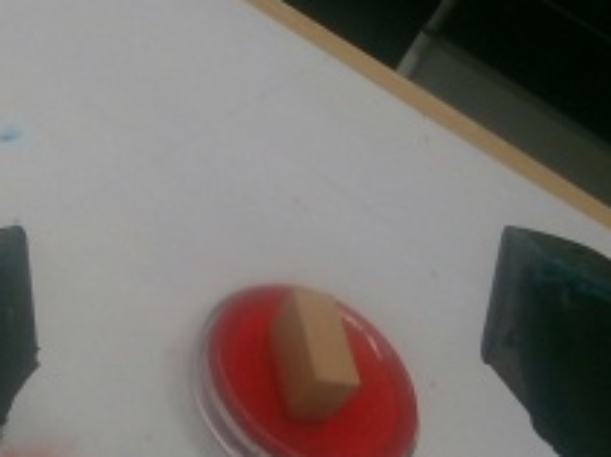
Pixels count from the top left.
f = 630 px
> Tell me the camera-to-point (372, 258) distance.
30.2 centimetres
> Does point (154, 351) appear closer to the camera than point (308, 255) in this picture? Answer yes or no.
Yes
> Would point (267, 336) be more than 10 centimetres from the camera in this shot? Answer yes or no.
Yes
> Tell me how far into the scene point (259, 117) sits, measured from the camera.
35.3 centimetres
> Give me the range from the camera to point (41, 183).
23.7 centimetres
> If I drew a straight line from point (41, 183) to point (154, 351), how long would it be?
8.6 centimetres
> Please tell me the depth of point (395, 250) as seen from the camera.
31.6 centimetres
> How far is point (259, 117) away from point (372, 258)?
10.8 centimetres
